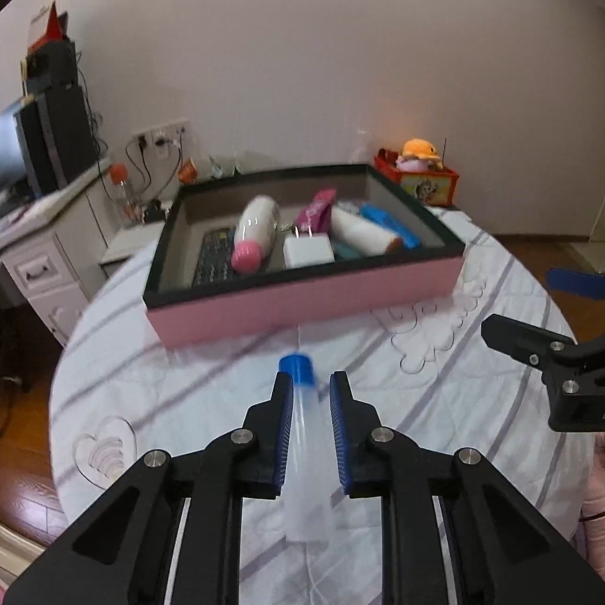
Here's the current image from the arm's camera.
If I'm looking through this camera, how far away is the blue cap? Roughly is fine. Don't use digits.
one hundred ninety-one millimetres

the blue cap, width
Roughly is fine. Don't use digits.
twenty-three millimetres

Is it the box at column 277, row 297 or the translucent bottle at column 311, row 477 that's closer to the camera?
the translucent bottle

